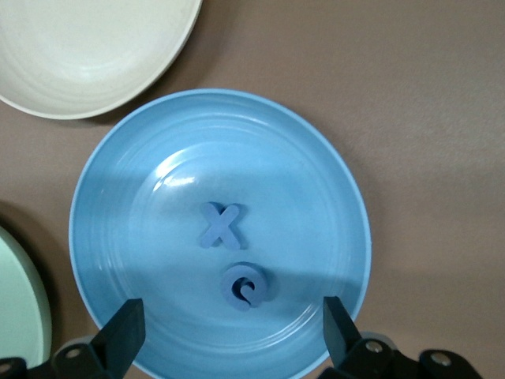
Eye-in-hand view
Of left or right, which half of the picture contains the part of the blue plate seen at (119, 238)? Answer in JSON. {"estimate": "left"}
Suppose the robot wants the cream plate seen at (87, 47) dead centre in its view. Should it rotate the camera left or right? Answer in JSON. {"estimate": "left"}
